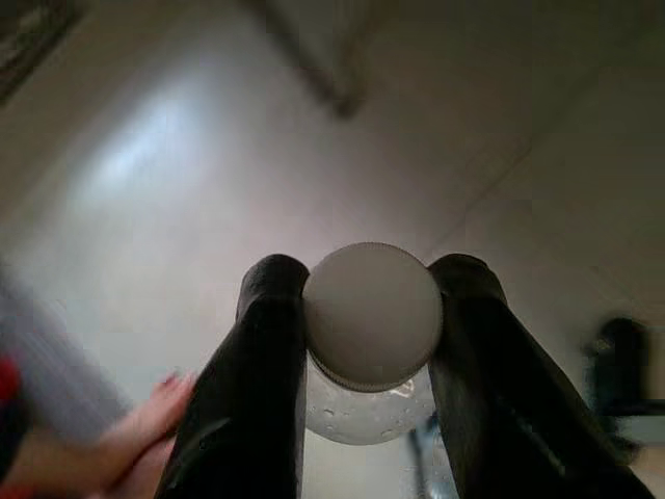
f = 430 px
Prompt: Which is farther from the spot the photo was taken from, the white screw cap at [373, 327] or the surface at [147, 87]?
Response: My answer is the surface at [147, 87].

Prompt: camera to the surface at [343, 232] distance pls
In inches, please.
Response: 27.0 inches from the camera.

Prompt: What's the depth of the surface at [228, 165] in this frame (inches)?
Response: Approximately 30.5 inches.

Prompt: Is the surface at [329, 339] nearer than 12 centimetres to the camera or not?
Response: yep

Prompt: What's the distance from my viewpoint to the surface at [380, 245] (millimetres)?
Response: The camera is 88 millimetres from the surface at [380, 245].

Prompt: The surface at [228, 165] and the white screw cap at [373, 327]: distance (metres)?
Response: I get 0.746 metres.

